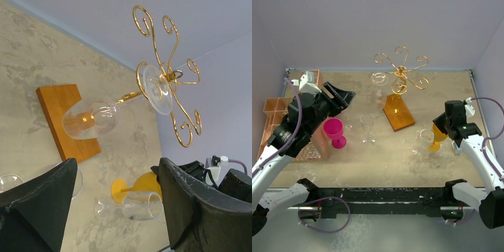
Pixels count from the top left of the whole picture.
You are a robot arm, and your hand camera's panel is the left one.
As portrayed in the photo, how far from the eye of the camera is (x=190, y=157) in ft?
2.813

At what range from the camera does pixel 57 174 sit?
106mm

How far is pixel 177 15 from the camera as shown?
0.670 meters

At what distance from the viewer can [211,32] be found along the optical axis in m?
0.760

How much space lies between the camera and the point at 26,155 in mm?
457

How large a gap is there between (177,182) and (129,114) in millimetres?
698

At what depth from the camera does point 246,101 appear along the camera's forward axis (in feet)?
2.456

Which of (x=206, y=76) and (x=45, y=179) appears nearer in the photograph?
(x=45, y=179)

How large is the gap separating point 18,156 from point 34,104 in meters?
0.136

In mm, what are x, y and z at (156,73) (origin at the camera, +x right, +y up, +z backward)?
(43, 73, -283)

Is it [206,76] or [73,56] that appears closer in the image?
[73,56]

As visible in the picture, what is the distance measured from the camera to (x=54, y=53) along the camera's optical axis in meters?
0.599

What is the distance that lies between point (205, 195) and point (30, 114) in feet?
1.611

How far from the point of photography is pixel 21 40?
1.734 feet

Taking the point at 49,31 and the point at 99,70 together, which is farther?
the point at 99,70

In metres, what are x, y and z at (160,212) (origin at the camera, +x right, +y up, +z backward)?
(0.079, -0.203, -0.473)

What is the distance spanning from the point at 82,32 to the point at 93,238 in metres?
0.636
